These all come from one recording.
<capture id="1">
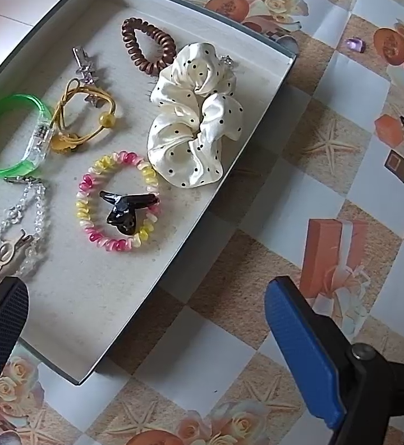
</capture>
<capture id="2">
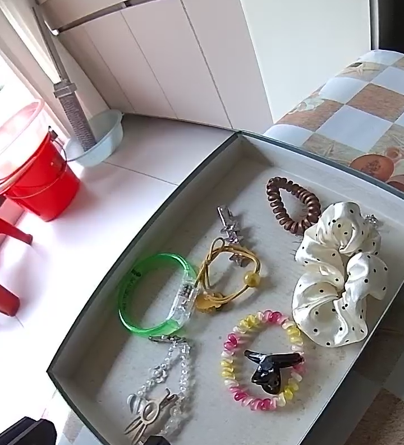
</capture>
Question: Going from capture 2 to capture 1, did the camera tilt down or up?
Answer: Down.

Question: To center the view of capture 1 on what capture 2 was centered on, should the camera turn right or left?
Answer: Left.

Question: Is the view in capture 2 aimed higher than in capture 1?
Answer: Yes.

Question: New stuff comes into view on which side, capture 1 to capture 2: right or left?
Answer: Left.

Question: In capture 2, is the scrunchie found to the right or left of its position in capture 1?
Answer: Right.

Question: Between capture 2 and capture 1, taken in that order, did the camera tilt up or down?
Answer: Down.

